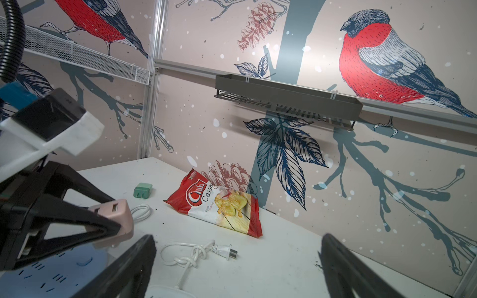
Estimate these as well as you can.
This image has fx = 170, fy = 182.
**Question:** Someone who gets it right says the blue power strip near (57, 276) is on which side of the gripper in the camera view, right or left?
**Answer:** Left.

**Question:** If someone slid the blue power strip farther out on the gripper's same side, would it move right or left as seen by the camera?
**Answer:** Left.

